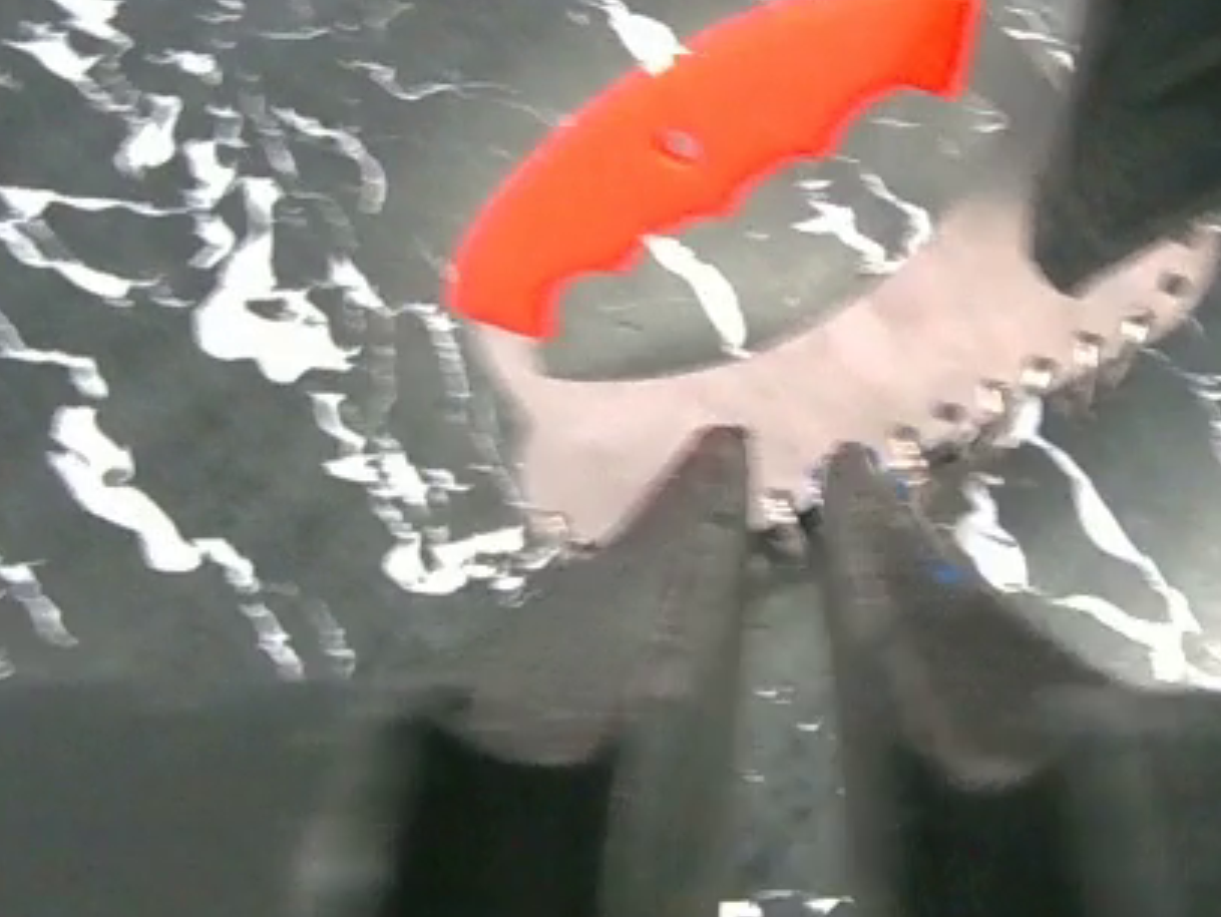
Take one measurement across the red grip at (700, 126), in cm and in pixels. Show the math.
True size: about 2.6 cm
Edges: (668, 71), (741, 195)
Size in the image = sqrt((741 - 668)^2 + (195 - 71)^2) = 144 px
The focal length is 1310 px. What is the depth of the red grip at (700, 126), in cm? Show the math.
Depth = focal length * true size / size in the image = 1310 * 2.6 / 144 = 23.7 cm
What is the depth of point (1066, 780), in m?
0.039
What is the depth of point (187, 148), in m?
0.348
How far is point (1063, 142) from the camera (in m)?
0.221
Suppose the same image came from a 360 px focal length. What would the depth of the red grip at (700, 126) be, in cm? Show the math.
Depth = focal length * true size / size in the image = 360 * 2.6 / 144 = 6.5 cm
